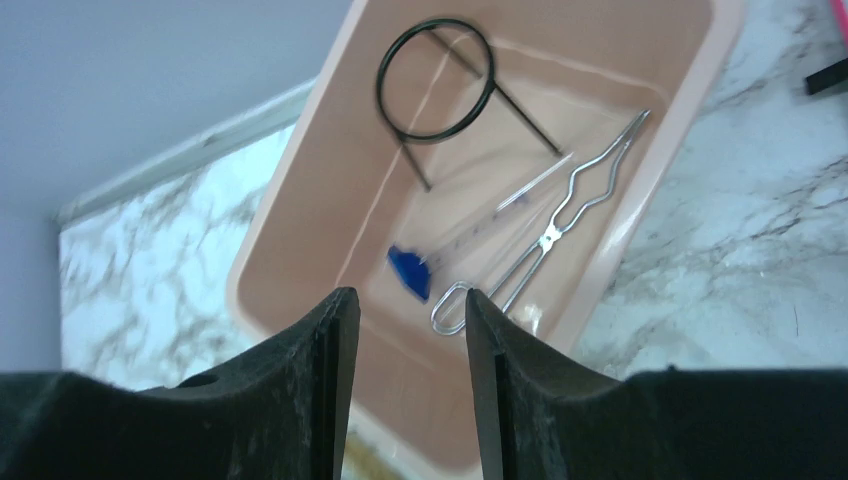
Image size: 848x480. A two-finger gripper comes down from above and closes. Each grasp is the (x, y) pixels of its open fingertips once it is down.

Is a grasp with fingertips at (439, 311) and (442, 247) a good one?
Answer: No

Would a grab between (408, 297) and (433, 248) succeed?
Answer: Yes

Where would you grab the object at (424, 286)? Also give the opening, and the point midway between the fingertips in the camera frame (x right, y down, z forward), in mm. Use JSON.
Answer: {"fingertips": [[406, 296], [427, 246]], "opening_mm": 47, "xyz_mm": [-8, 25, 378]}

